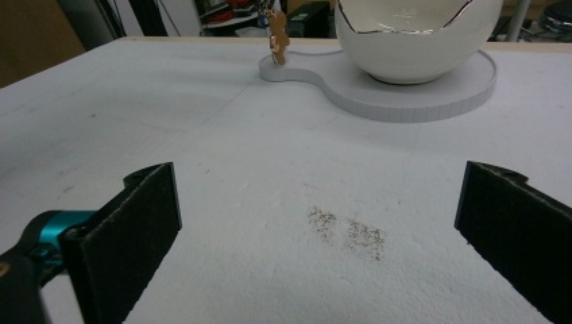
### If I'm looking through this camera, how far away is the spot at (297,211)? Reply in plain English.
Looks like 19.8 centimeters.

### More than 60 centimeters between the camera and the spot at (325,57)? (Y/N)
N

### In three-dimensional space, how far apart are the spot at (491,274) and the spot at (378,258)? Reply in plain English.
Best guess: 5.5 centimeters.

### Along the viewing direction, how far away is the spot at (89,64)? Reply in plain English.
Depth: 54.3 centimeters.

### What's the straight distance from the spot at (174,15) over to the spot at (325,57)? Reply in plain English.
Looks like 223.0 centimeters.

### How much farther away does the spot at (174,15) sit than the spot at (378,258)? Reply in plain English.
200.4 centimeters.

### How far does the spot at (491,274) lie from the point of view of this shot? Reply in plain English.
That's 14.8 centimeters.

### Could you estimate how far the spot at (243,43) is from the camera? Reply in plain English.
I'd say 48.9 centimeters.

